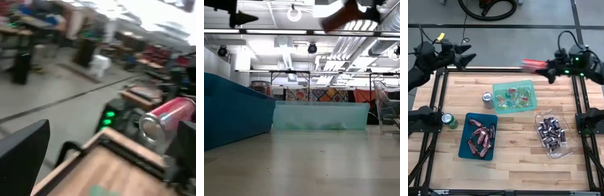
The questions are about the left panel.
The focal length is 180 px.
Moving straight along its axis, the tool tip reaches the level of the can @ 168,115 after 17.4 cm.
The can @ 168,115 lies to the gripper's right.
